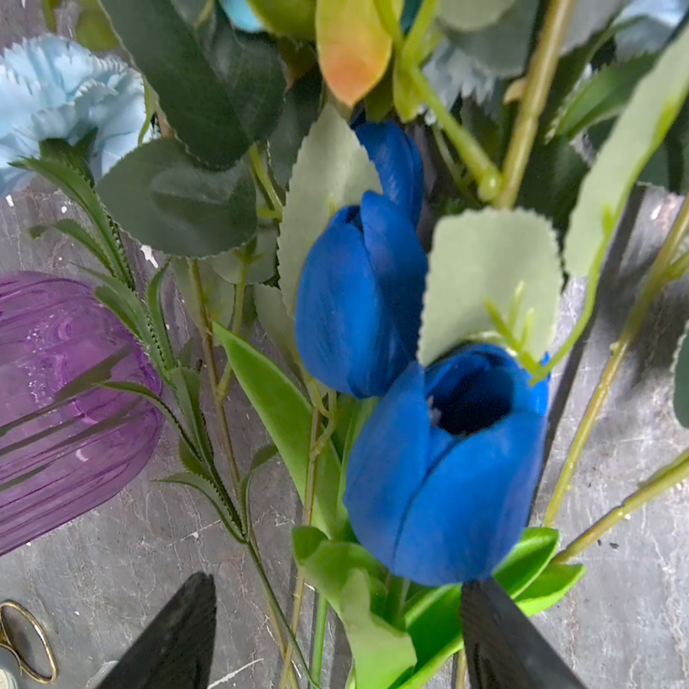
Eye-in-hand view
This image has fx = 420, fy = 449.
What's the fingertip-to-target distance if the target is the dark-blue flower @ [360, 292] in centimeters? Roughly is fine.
approx 6 cm
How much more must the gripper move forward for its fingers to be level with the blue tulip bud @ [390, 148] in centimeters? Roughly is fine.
About 6 cm.
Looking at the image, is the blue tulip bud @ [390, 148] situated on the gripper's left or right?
Right, as far as I can tell.
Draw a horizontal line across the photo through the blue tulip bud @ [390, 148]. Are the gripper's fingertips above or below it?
In the photo, the gripper's fingertips are below the blue tulip bud @ [390, 148].
